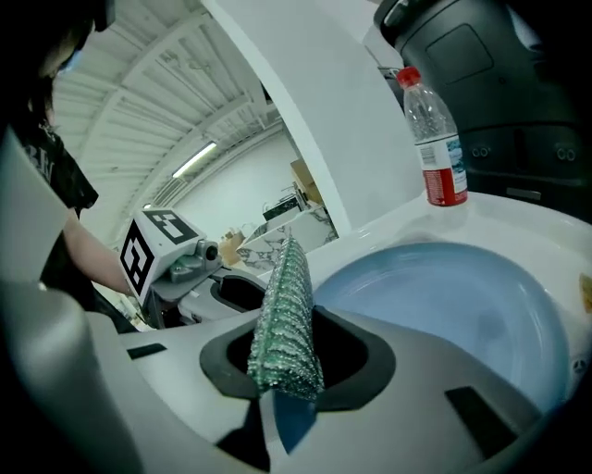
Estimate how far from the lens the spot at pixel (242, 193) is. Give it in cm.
It's roughly 384.1 centimetres from the lens.
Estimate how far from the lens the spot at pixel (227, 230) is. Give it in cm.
It's roughly 415.5 centimetres from the lens.
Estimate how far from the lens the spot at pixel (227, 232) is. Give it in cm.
It's roughly 417.0 centimetres from the lens.
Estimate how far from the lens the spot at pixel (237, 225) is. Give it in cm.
It's roughly 410.5 centimetres from the lens.
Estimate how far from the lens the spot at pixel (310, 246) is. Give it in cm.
It's roughly 65.6 centimetres from the lens.
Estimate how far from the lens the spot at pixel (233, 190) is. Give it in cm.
It's roughly 380.7 centimetres from the lens.
